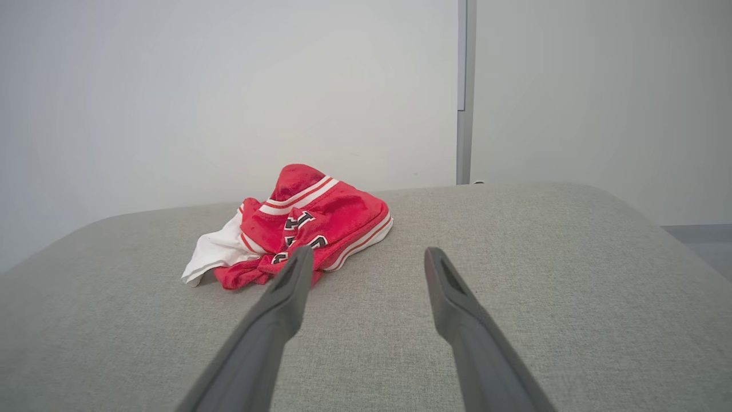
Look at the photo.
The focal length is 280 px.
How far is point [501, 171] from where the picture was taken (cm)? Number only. 71.5
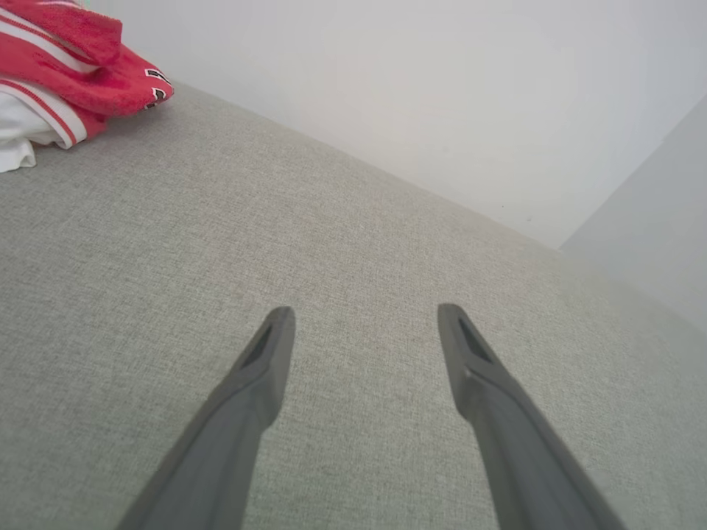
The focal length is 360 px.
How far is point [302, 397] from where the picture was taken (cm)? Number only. 20.1
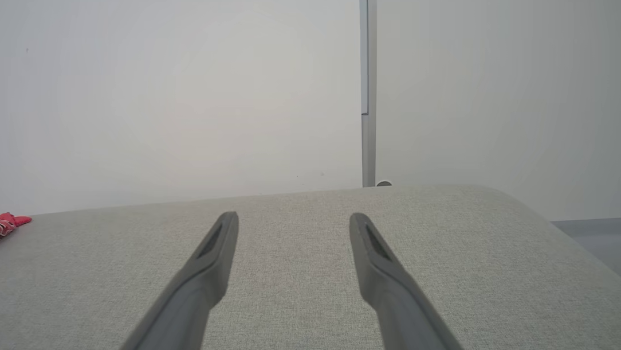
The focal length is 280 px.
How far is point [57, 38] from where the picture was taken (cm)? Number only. 56.5
